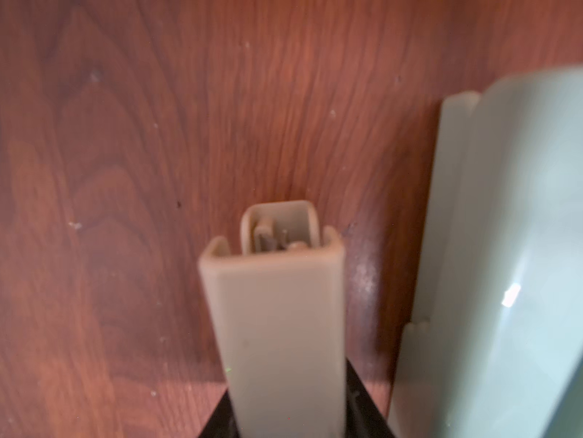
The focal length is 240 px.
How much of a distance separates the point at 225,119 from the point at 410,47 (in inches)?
2.11

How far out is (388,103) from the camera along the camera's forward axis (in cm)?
6.8

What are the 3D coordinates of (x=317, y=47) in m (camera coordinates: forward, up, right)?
(0.065, 0.043, 0.007)

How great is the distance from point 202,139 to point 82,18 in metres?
0.04

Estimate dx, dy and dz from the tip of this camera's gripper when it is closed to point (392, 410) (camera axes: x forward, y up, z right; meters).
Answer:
(0.003, -0.022, 0.038)

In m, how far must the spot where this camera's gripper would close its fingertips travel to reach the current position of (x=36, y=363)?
0.10

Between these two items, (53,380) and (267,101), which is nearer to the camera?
(267,101)

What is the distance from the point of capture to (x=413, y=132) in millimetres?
70

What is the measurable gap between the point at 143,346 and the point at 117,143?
2.71 inches

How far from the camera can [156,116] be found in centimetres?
7.1

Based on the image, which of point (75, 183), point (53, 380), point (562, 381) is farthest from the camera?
point (53, 380)

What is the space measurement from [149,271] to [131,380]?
1.89 inches

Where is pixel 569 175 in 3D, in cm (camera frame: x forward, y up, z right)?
(4.4, 0.8, 5.2)

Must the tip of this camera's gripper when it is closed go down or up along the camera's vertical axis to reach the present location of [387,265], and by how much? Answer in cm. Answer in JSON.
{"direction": "up", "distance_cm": 3.6}

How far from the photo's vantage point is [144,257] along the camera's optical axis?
0.08 m

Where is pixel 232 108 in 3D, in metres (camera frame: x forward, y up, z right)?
(0.070, 0.029, -0.017)

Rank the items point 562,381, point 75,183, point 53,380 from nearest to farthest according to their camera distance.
point 562,381 → point 75,183 → point 53,380

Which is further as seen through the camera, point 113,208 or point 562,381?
point 113,208

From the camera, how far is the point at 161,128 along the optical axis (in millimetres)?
72

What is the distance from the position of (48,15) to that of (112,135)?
29 mm

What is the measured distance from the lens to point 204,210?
0.258ft

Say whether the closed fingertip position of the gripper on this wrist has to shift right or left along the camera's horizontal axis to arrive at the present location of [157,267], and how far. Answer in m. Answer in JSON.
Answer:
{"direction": "left", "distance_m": 0.049}

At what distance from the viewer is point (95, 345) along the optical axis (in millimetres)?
94

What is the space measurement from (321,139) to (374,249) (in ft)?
0.12

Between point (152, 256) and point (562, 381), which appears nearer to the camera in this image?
point (562, 381)

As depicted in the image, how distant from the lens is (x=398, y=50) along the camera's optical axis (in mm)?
65

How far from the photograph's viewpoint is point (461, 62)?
0.214 ft
